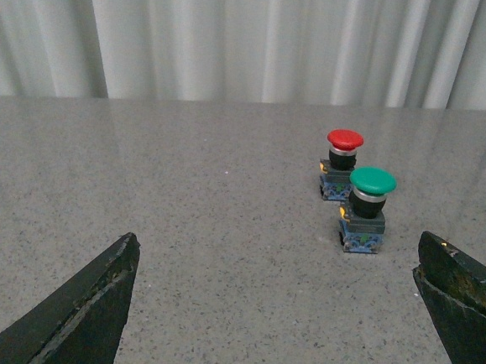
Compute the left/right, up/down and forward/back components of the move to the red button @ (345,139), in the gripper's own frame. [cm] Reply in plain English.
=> Measured from the fingertips in the gripper's own frame, the red button @ (345,139) lies 9.8 centimetres right, 8.0 centimetres down and 24.0 centimetres forward.
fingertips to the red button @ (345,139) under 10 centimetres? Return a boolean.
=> false
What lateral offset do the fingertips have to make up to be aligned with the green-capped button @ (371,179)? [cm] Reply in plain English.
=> For the fingers to line up with the green-capped button @ (371,179), the hand should shift 9.5 centimetres right.
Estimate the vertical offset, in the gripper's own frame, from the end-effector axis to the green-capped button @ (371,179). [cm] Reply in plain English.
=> The gripper's vertical error to the green-capped button @ (371,179), expressed in its own frame, is 7.4 centimetres down.
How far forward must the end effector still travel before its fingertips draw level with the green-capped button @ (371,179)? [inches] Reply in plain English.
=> Ignoring sideways offset, the green-capped button @ (371,179) is ahead of the fingertips along the gripper's axis by 6.0 inches.
